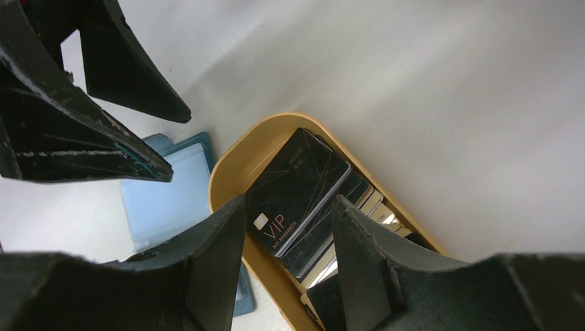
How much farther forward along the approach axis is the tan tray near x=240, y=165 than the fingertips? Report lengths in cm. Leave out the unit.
6.5

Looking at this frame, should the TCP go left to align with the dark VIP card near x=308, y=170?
No.

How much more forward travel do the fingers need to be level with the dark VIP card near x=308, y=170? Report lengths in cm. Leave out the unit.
5.6

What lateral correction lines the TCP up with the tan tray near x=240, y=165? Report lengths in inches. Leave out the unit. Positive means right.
-1.5

